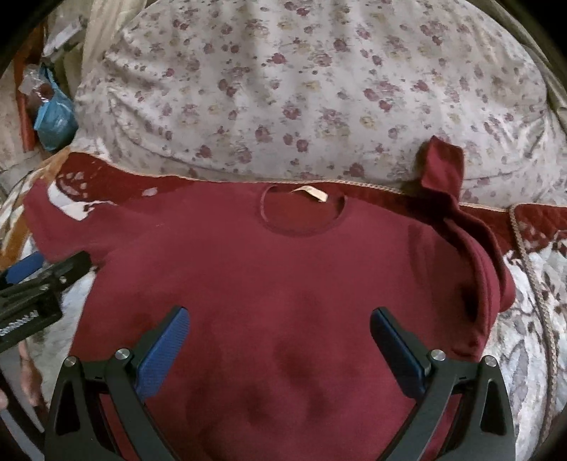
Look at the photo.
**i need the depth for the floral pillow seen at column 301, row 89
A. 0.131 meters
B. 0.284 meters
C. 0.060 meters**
B

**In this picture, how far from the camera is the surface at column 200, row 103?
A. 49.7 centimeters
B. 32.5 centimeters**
B

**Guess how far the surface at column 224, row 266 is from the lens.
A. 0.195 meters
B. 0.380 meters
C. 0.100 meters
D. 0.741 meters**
A

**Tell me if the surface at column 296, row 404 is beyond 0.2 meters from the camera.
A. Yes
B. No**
B

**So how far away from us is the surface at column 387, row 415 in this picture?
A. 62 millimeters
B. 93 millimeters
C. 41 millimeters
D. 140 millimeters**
B

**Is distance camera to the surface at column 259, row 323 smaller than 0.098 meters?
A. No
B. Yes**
A

